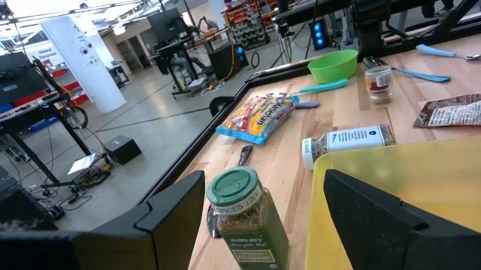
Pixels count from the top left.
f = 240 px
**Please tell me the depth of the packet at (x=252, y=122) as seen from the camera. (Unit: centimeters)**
46.2 centimeters or so.

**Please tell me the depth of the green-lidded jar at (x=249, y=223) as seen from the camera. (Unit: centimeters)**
19.9 centimeters or so.

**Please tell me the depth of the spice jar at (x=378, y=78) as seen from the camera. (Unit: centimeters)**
40.7 centimeters or so.

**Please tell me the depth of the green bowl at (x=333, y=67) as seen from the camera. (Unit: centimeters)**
55.4 centimeters or so.

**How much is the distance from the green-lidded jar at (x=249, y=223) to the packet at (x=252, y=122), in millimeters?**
It's about 282 millimeters.

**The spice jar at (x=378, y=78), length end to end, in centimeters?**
About 6.4 centimeters, I think.

